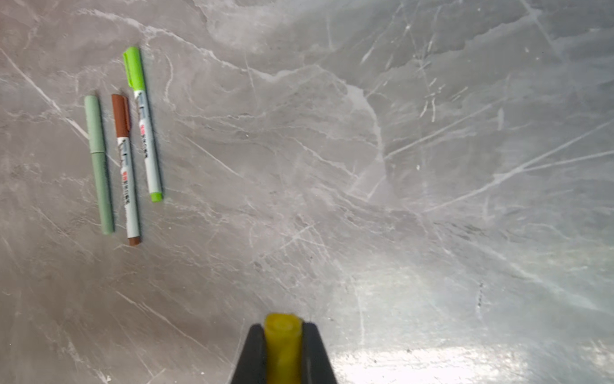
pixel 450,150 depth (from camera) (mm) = 185
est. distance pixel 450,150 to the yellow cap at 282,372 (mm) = 150
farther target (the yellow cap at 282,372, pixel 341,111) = pixel 341,111
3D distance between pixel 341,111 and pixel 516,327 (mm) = 155
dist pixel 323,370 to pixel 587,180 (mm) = 170
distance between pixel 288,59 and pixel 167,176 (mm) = 151
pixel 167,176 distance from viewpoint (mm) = 271
